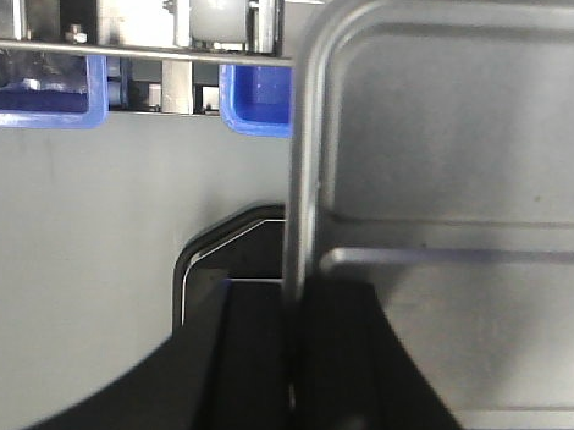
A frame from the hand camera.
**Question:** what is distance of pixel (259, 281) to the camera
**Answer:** 0.118 m.

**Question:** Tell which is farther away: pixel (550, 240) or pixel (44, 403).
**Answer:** Pixel (44, 403).

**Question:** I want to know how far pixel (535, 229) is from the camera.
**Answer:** 0.135 m.

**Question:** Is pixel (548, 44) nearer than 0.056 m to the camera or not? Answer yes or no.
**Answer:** No.

